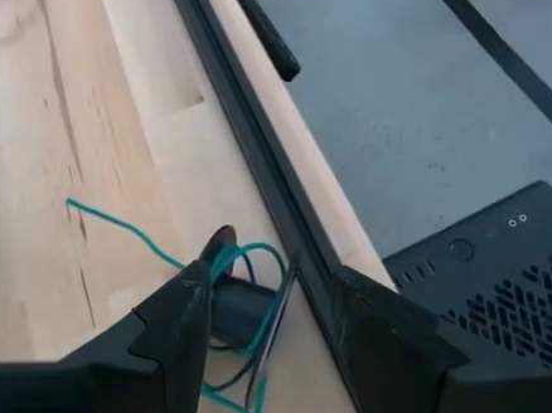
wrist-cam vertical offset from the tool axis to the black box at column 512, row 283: Down 13.8cm
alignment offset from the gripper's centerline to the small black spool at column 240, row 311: Left 0.9cm and down 4.2cm
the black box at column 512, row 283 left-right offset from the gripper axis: Right 24.3cm
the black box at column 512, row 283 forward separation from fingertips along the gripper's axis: 22.8cm
